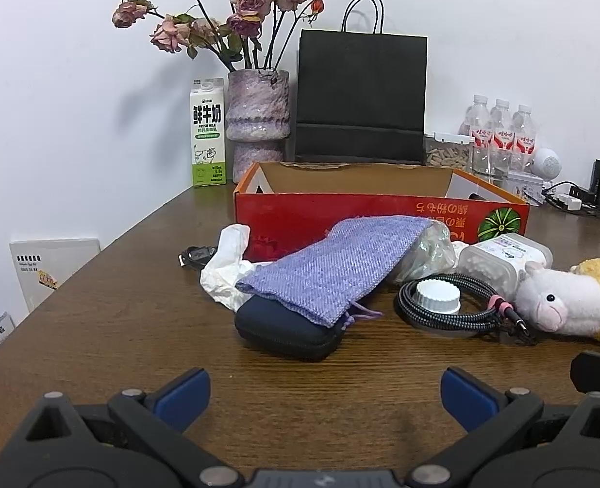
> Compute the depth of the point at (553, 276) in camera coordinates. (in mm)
about 237 mm
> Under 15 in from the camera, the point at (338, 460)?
yes
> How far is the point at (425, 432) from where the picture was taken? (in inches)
about 6.6 in
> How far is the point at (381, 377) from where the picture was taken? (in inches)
about 8.3 in
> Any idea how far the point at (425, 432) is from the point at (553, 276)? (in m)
about 0.172 m
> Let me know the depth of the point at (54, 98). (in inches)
about 31.6 in
